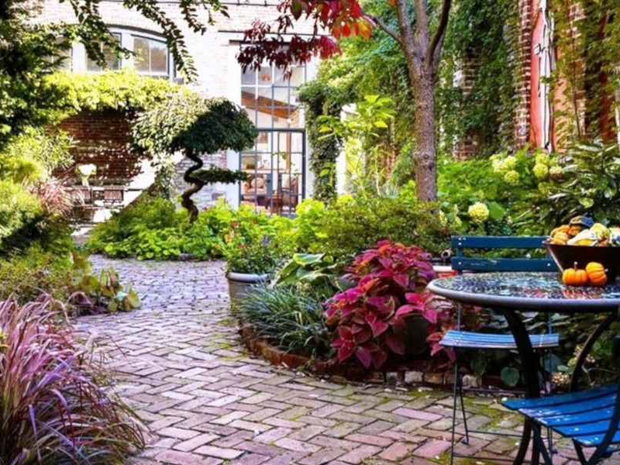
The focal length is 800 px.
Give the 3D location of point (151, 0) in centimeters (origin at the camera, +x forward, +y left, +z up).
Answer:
(193, 39, 57)

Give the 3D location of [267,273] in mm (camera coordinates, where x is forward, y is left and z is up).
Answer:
(6523, 346, -338)

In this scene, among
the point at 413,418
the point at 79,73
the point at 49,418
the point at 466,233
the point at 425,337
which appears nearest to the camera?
the point at 49,418

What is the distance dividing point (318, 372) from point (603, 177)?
1825mm

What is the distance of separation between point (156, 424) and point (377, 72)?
9846 mm

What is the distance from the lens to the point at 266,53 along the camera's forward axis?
4427mm

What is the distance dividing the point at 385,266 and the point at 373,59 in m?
8.25

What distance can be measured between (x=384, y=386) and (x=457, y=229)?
1.64 metres

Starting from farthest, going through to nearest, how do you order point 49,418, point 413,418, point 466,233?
point 466,233, point 413,418, point 49,418

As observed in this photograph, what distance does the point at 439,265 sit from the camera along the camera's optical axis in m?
5.10

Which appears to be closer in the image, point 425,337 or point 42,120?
point 42,120

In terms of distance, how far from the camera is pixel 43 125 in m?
3.39

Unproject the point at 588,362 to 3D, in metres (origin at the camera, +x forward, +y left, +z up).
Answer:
(4.13, -1.40, -0.65)

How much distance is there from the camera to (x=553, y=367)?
389 centimetres

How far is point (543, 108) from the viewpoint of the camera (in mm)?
8126

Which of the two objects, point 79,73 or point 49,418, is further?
point 79,73

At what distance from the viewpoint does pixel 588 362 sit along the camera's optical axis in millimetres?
4133

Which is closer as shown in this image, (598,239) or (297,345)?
(598,239)

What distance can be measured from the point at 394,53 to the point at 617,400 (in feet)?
33.1

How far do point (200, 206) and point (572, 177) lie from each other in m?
13.7

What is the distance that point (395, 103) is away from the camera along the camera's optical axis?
12958mm

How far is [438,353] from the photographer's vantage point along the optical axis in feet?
14.3

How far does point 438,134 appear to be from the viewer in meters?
10.9
